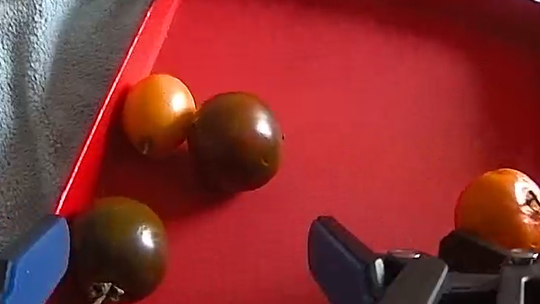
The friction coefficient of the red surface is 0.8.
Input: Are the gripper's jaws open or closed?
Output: The gripper's jaws are open.
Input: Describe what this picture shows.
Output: Two orange and two dark round tomatoes sit on a red tray, with the blue-tipped jaws of a gripper in the foreground and a grey fabric-like surface at the left.
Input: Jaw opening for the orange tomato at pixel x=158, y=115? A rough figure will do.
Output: approx. 0.03 m
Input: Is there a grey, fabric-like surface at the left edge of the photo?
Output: Yes, there is.
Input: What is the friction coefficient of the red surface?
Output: The friction coefficient of the red surface is 0.8.
